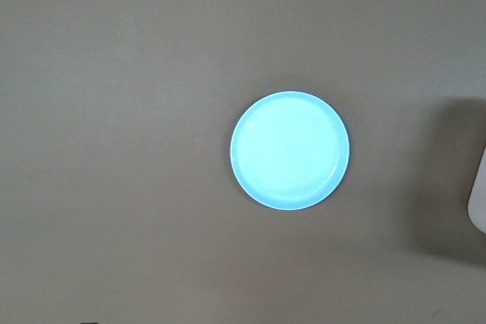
To fit around the blue plate seen at (289,140), the fingers should spread 18.4cm.
